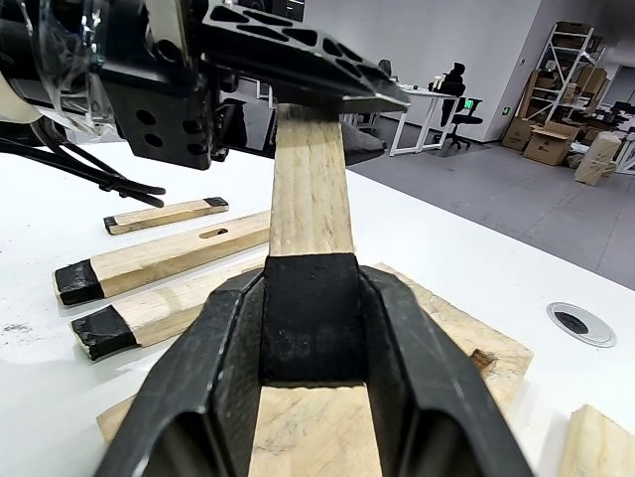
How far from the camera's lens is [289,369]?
0.248 ft

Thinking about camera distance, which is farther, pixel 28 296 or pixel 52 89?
pixel 28 296

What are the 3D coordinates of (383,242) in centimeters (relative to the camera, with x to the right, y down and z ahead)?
(8.4, -1.7, 37.2)

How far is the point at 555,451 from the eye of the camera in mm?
182

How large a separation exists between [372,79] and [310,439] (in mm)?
162

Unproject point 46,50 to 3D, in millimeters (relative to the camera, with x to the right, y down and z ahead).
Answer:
(-86, -66, 94)

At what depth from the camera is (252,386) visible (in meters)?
0.07

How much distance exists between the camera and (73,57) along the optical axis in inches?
3.81

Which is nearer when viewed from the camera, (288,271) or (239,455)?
(239,455)

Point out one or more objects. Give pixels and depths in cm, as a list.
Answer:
- light tan wooden crossbar (309, 189): 10.6 cm

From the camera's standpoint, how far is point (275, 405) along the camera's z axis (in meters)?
0.16

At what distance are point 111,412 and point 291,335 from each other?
0.13 meters

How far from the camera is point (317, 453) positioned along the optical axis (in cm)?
14.1

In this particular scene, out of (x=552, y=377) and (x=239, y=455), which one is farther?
(x=552, y=377)

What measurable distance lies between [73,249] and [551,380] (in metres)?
0.42

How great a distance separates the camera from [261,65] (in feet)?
0.36

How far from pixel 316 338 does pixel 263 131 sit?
114mm

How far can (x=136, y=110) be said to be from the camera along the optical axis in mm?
105
